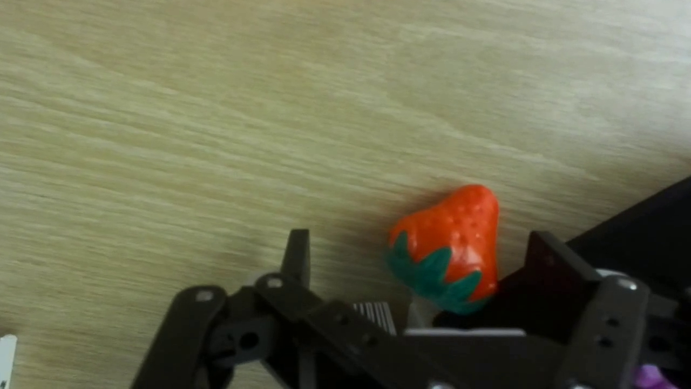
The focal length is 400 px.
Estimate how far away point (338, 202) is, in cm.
17.1
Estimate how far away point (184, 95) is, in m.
0.156
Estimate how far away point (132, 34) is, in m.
0.150
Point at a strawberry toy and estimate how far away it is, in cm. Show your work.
Location: (442, 239)
Edges: (440, 307), (443, 200)
Span in the image = √((443 − 440)² + (307 − 200)²) = 107 px
Physical span ≈ 4.1 cm
Distance from the camera = focal length × physical span / span in the image = 400 × 4.1 / 107 = 15.3 cm
